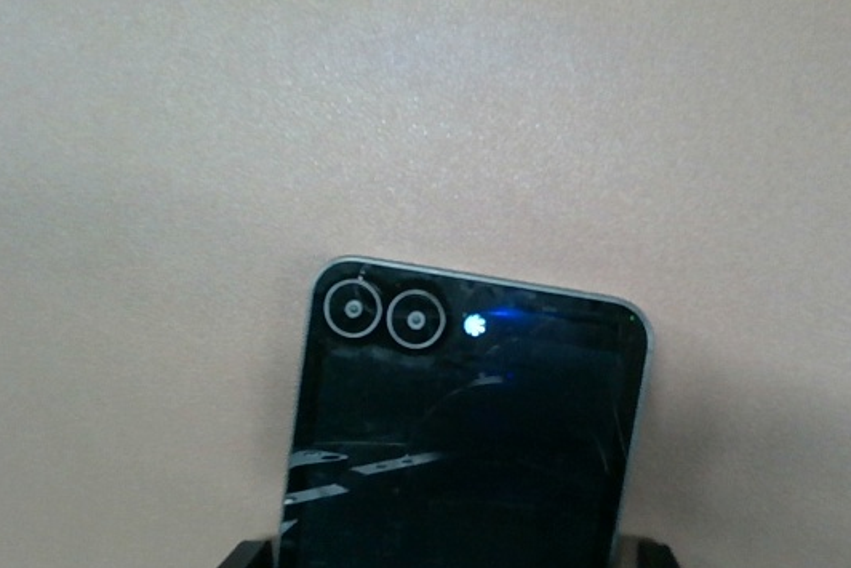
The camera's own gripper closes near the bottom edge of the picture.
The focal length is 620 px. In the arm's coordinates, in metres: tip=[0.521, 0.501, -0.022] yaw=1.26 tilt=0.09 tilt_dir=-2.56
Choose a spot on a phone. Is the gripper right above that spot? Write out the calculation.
Phone: at (471, 402)
Spot straight below the gripper: (460, 559)
Error right in the picture ≈ 0.006 m
Error up in the picture ≈ 0.046 m
Picture right, in the arm's axes = (cos(yaw), sin(yaw)) = (cos(1.26), sin(1.26)) = (0.306, 0.952)
Picture up, in the arm's axes = (-sin(yaw), cos(yaw)) = (-0.952, 0.306)
Move = error right · picture right + error up · picture up = 0.006 · (0.306, 0.952) + 0.046 · (-0.952, 0.306) = (-0.042, 0.020) m
New position = tip + move = (0.521, 0.501) + (-0.042, 0.020) = (0.479, 0.521) m
Length of the move = √((-0.042)² + 0.020²) = 0.047 m
Lined up (within 0.02 m)? 0.047 ≥ 0.02, so no
